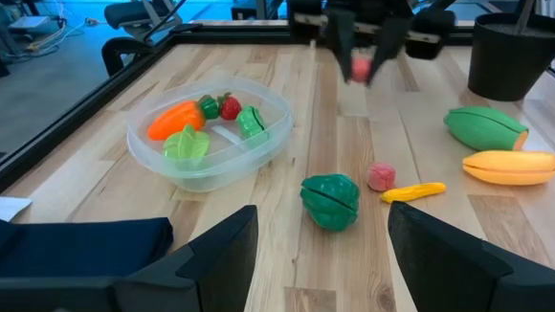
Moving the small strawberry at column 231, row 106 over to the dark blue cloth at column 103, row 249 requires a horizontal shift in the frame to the left.
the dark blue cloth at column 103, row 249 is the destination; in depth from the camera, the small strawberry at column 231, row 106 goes closer
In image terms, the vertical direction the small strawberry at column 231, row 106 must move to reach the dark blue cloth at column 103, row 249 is down.
